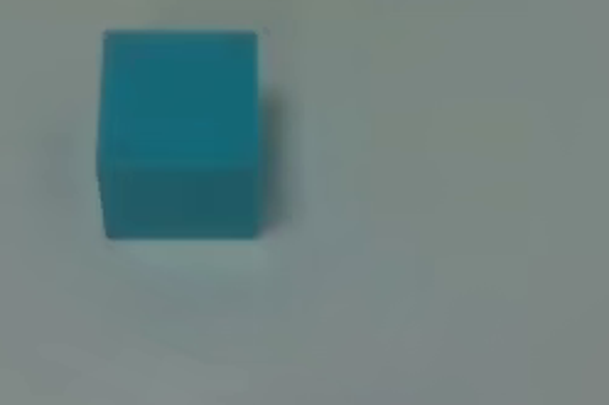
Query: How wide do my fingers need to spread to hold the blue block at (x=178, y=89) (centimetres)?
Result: 4.1 cm
